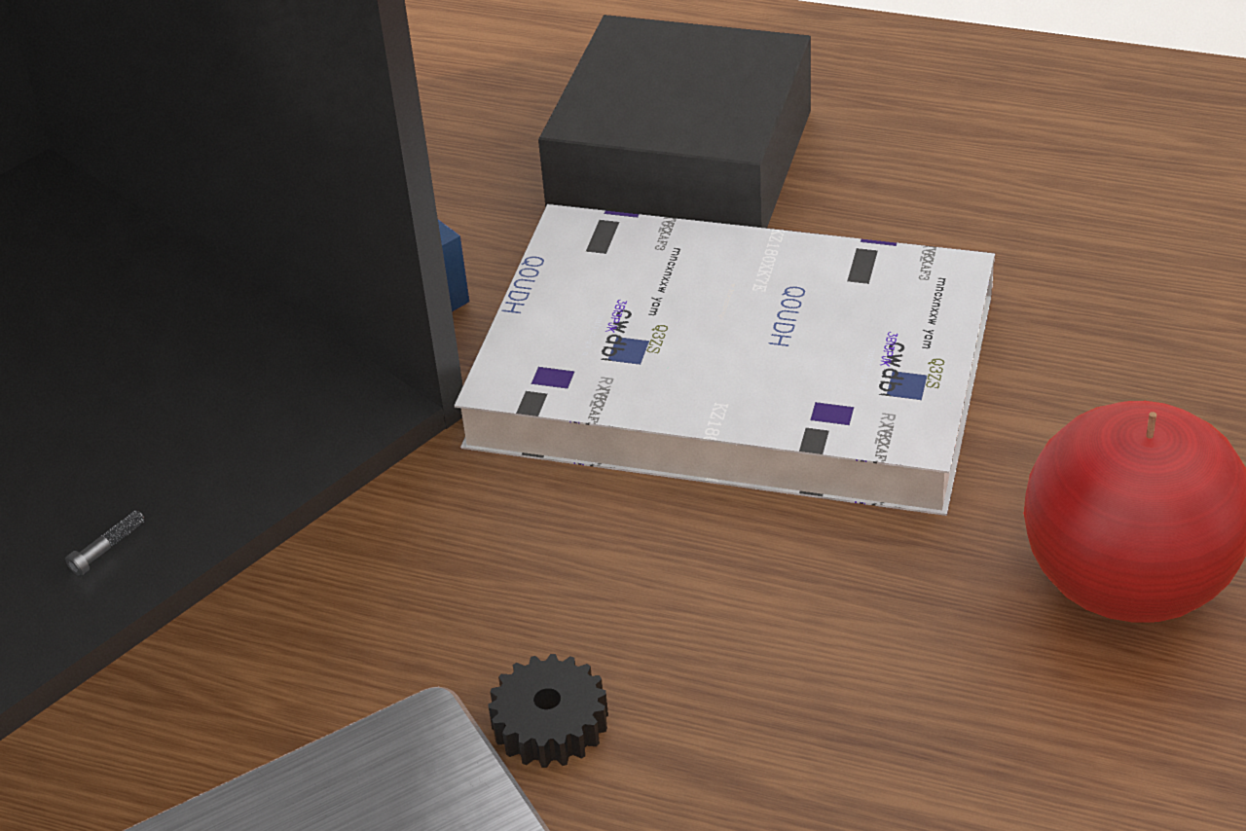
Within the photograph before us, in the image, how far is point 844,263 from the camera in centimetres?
88.7

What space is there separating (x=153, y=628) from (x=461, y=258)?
0.707ft

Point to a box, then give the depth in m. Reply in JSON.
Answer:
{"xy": [678, 122], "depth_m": 0.935}

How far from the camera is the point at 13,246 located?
0.95 metres

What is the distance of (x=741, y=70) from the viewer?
0.96 meters

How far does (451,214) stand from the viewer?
38.11 inches

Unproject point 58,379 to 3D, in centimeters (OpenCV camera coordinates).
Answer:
(-23.7, -1.5, 88.1)

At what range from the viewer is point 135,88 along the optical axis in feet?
2.96

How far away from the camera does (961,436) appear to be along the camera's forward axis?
0.84m

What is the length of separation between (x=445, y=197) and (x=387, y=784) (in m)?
0.35

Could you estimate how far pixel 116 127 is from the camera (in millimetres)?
938

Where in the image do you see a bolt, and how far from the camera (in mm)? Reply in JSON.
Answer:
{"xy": [103, 543], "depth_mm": 798}

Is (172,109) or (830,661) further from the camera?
(172,109)

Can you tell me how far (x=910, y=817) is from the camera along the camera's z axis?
70.5 cm

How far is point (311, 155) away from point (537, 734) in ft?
0.82

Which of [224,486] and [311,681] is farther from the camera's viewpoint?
[224,486]

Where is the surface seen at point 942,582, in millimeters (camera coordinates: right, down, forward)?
(119, 62, 782)

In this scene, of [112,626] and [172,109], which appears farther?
[172,109]

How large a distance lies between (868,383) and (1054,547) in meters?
0.12
